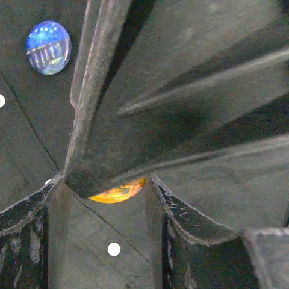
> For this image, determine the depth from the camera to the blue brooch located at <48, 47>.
Around 8.4 inches.
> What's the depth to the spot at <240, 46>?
I'd estimate 2.5 inches.
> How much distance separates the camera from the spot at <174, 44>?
I'd estimate 2.5 inches.
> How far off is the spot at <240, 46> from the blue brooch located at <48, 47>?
7.5 inches or so.
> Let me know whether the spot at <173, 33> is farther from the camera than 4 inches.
no
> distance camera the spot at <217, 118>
About 3.0 inches from the camera.
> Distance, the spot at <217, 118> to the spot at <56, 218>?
Roughly 2.4 inches.
